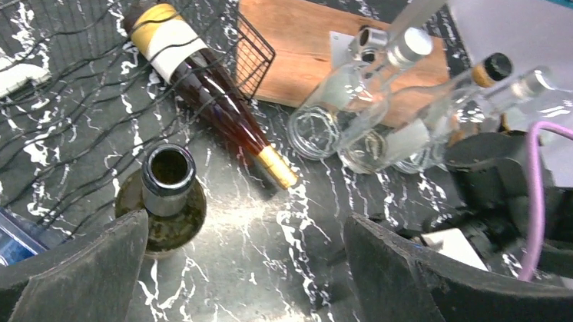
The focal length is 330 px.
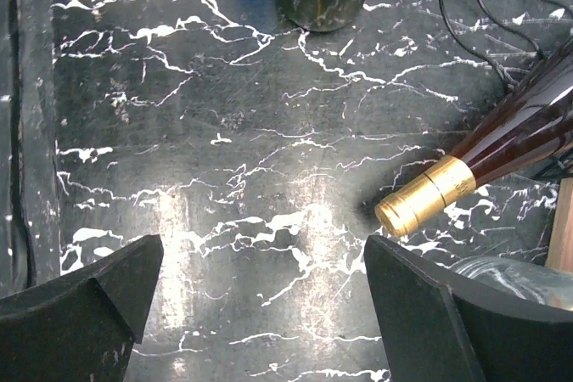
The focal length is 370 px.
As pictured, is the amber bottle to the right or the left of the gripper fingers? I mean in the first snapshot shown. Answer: left
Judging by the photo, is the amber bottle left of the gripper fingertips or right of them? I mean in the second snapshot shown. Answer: right
